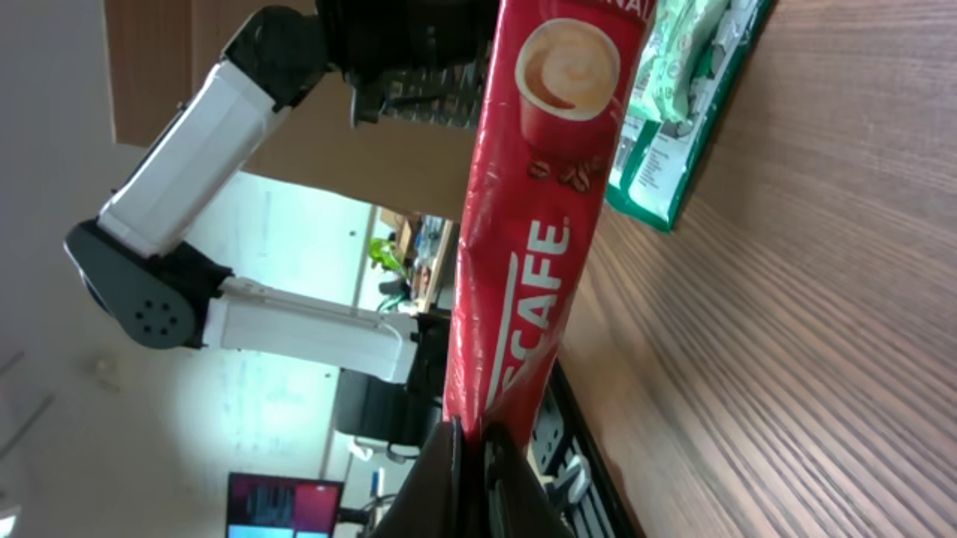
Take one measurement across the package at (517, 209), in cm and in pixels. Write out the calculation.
Actual size ≈ 2.3 cm
Endpoints: (467, 196), (593, 229)
Size in the image = √((593 - 467)² + (229 - 196)²) = 130 px
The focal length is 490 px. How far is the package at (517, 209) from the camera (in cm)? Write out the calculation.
Distance = focal length × actual size / size in the image = 490 × 2.3 / 130 = 8.7 cm
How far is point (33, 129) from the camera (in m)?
2.20
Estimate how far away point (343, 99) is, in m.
0.87
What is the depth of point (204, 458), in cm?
304.3
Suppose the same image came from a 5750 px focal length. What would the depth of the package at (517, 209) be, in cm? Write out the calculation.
Distance = focal length × actual size / size in the image = 5750 × 2.3 / 130 = 101.7 cm
